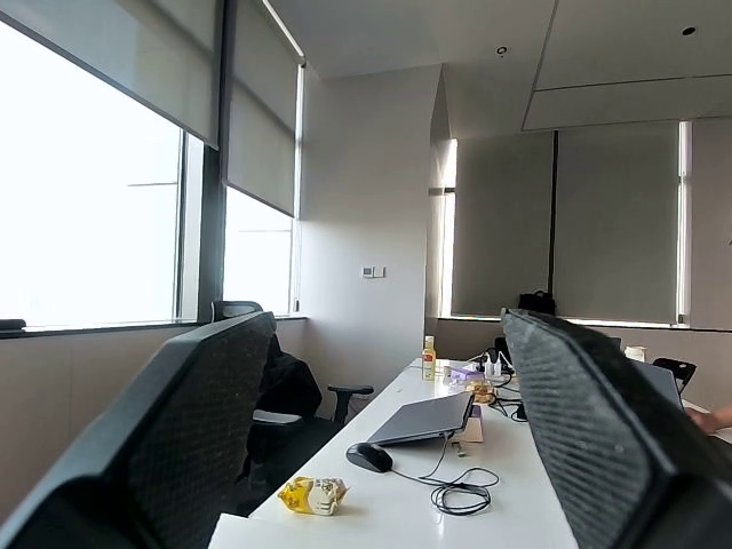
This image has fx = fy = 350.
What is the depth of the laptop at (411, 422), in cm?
87.9
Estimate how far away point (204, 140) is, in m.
1.64
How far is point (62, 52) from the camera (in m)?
1.08
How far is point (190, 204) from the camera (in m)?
1.64
